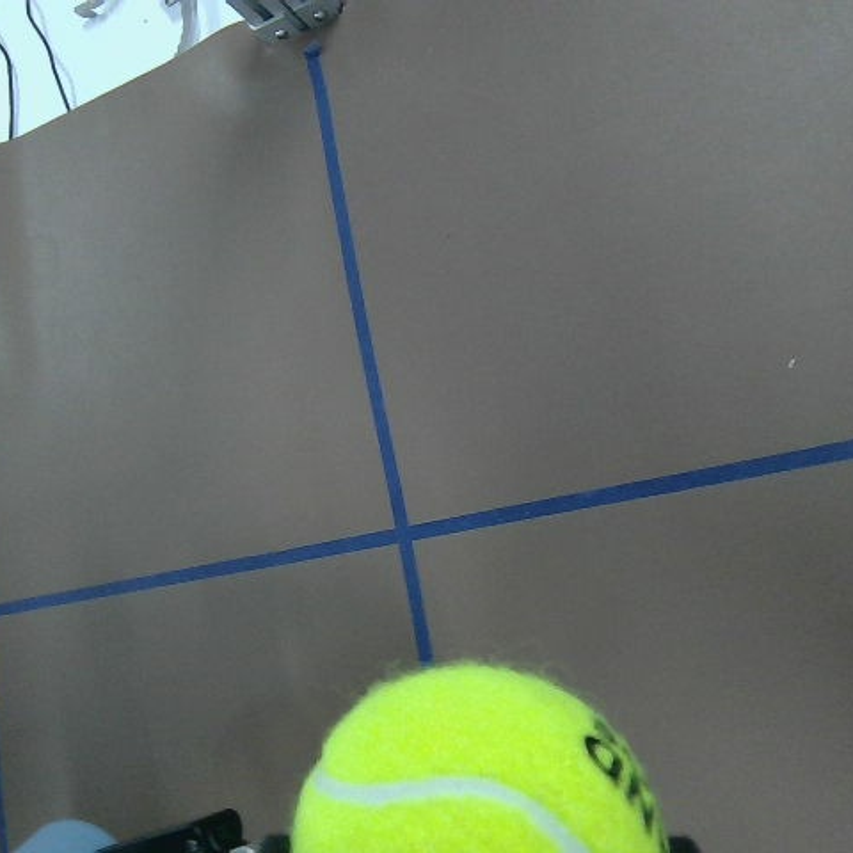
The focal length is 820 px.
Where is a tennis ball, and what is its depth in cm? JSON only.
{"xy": [461, 756], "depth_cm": 14.1}
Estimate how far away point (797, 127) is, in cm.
45.7
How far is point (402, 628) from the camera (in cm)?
53.1
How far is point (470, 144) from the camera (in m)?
0.537
